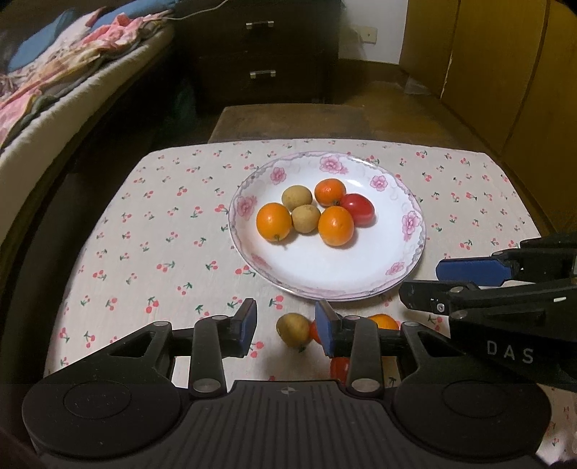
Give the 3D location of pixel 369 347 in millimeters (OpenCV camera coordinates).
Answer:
(27, 34, 81)

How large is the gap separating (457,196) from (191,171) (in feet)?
1.20

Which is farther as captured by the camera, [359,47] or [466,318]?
[359,47]

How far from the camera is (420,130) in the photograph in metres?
0.93

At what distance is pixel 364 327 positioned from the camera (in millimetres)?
98

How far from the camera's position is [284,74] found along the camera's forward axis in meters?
0.87

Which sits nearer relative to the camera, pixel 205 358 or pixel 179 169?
pixel 205 358

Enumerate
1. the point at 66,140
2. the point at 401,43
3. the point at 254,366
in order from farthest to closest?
the point at 401,43
the point at 66,140
the point at 254,366

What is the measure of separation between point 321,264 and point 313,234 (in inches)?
1.38

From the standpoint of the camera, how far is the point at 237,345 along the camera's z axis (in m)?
0.10

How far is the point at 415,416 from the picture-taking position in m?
0.05

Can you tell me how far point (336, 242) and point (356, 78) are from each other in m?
1.37

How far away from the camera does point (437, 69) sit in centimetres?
85.0

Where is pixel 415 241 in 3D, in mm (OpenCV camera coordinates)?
(118, -2, 229)

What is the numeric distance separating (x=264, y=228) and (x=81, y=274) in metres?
0.22

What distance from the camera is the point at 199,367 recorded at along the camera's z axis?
0.07m

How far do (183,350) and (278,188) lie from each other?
23.2 centimetres

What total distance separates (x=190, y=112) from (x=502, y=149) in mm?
1097

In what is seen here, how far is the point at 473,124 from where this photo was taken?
0.74 metres

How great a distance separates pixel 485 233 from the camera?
0.27 m

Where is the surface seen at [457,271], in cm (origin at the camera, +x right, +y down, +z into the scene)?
(11.8, 1.9, 15.9)

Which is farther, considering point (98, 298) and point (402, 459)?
point (98, 298)

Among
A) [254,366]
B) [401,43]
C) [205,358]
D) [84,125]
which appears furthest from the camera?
[401,43]
